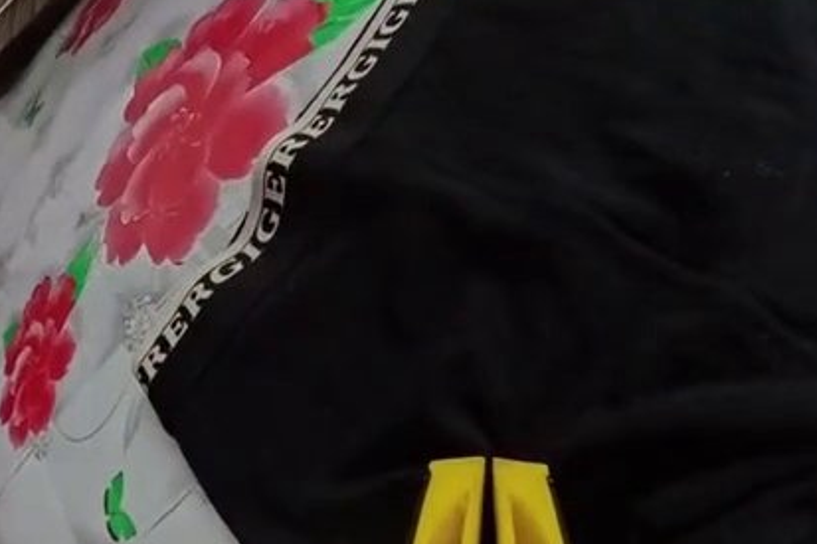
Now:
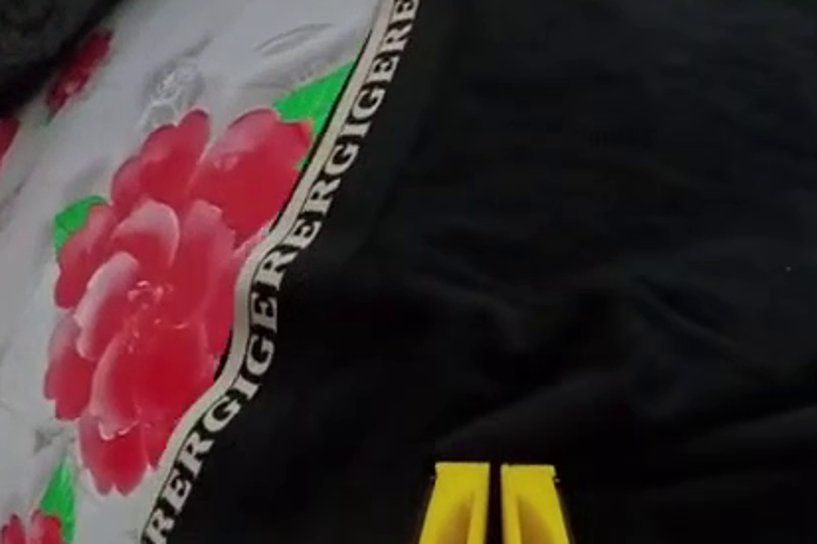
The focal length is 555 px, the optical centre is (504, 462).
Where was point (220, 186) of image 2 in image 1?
[256, 45]
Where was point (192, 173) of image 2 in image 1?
[242, 31]
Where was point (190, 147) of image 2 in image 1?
[248, 11]
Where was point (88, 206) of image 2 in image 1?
[169, 47]
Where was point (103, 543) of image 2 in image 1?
[99, 300]
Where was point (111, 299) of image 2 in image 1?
[160, 119]
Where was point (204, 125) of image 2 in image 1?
out of view
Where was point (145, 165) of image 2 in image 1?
[215, 20]
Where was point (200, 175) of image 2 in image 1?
[247, 33]
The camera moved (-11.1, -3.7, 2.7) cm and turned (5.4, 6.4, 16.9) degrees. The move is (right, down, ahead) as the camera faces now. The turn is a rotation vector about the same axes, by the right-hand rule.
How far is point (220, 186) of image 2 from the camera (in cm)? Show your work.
Same point in image 1: (256, 45)
Lens distortion: too large to triangulate
Depth ≈ 25.3 cm
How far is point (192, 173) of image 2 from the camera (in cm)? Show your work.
Same point in image 1: (242, 31)
Lens distortion: too large to triangulate
Depth ≈ 26.0 cm
